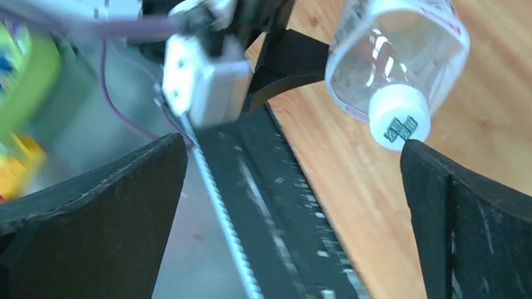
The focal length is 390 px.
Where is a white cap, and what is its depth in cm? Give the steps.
Pixel: (399, 110)
Opposite edges: (369, 121), (429, 112)
Size in pixels = sqrt((429 - 369)**2 + (121 - 112)**2) = 61 px
True size ~ 2.9 cm
Distance from the camera = focal length * true size / size in pixels = 390 * 2.9 / 61 = 18.5 cm
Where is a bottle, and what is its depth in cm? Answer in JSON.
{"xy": [399, 45], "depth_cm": 21.9}
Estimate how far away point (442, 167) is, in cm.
10.6
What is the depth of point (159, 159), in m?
0.122
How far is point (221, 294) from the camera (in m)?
0.478
